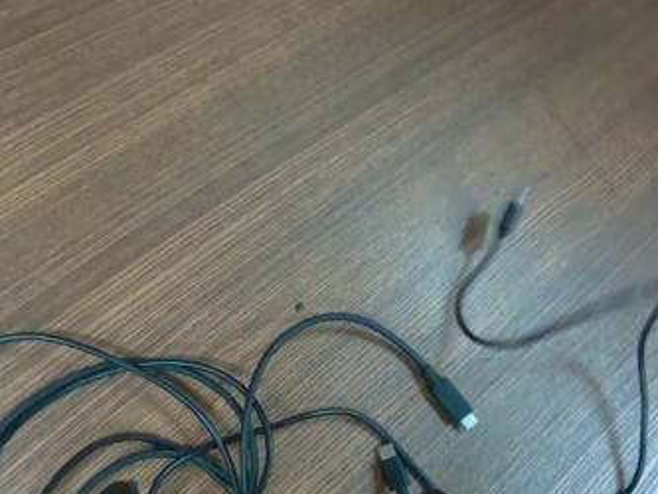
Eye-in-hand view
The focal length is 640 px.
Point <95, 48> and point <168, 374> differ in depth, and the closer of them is point <168, 374>.
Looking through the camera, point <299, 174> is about 0.37 m away.
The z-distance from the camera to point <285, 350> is 0.33 m.
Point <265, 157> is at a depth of 0.36 m.
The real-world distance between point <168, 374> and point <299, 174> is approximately 0.13 m.
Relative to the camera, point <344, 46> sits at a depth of 0.41 m.
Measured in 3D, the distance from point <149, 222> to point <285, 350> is 0.10 m.
